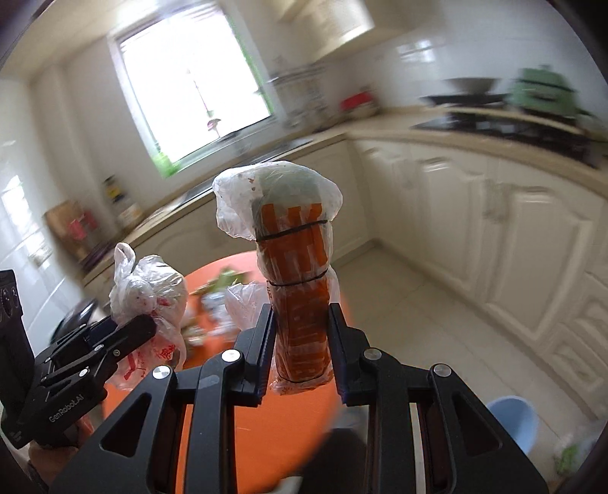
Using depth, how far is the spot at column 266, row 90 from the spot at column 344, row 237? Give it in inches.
44.7 in
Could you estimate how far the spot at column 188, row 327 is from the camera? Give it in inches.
15.5 in
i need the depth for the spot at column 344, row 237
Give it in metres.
1.354 m
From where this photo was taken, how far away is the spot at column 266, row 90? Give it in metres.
1.334 m
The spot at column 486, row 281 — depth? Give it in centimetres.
68.7 cm
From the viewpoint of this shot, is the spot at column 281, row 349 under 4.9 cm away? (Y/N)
N
